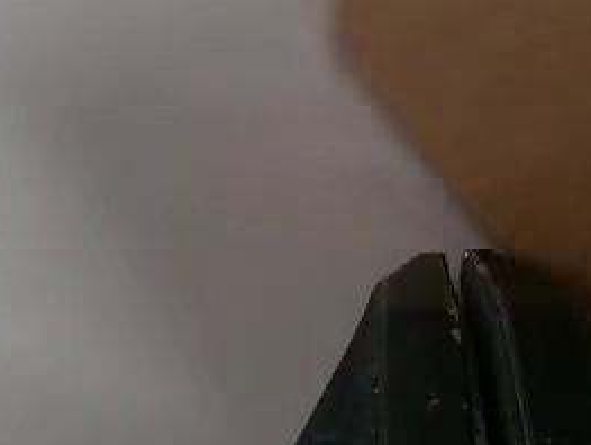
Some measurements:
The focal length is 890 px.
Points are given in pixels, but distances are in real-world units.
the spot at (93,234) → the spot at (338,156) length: 1 inch.
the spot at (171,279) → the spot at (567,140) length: 2 inches.
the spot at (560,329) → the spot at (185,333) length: 2 inches.
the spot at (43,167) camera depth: 4 inches.
